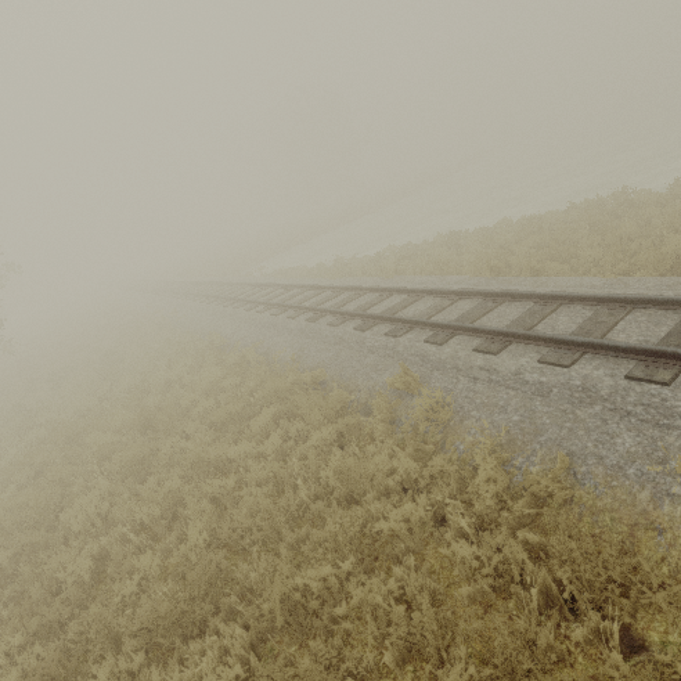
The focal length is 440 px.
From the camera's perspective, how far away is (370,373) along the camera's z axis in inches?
339

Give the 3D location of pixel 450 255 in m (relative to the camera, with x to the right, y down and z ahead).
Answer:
(3.94, -3.10, 15.57)

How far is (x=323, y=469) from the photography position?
6.74m

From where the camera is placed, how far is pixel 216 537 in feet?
21.0

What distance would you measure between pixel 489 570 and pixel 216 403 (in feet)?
26.8

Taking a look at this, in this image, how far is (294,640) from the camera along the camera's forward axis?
464 centimetres

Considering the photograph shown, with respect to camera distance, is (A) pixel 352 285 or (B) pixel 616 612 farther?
(A) pixel 352 285

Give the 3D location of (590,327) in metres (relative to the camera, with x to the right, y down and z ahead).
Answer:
(3.95, -0.23, 6.93)

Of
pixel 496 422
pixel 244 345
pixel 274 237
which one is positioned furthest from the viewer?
pixel 274 237

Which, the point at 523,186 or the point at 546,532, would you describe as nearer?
the point at 546,532

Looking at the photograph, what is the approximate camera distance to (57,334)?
98.1ft

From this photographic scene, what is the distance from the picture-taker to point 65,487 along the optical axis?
9271mm

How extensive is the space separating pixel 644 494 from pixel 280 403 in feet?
21.7

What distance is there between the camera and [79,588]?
20.0 feet

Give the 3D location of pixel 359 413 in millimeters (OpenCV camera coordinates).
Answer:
(319, 1178, 7518)

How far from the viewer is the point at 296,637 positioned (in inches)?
191

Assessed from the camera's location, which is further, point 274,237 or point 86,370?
point 274,237

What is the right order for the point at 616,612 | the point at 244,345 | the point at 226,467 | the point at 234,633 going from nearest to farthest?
the point at 616,612
the point at 234,633
the point at 226,467
the point at 244,345
